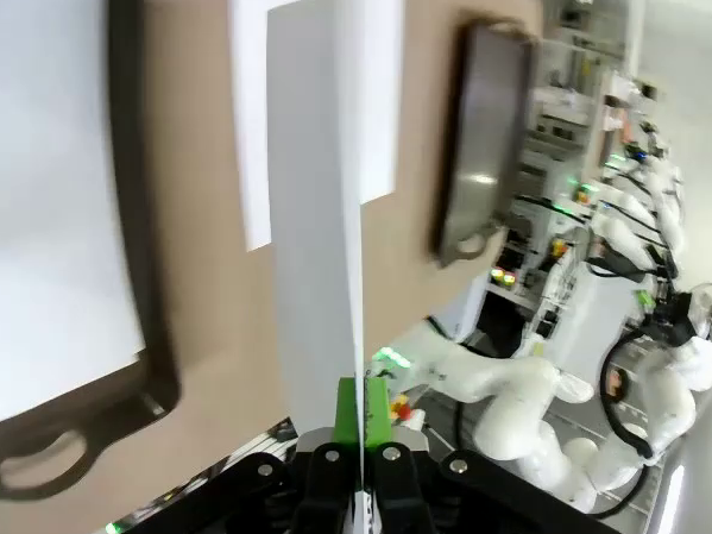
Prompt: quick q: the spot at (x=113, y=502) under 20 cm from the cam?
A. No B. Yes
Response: A.

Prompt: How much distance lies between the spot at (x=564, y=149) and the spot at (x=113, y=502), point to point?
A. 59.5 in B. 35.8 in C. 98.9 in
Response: C.

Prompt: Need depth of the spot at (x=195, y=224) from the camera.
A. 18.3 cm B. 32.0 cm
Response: B.

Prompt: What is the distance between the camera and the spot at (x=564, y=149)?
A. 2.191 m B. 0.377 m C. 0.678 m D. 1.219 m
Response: A.

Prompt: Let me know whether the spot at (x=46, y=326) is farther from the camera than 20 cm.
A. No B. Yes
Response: B.

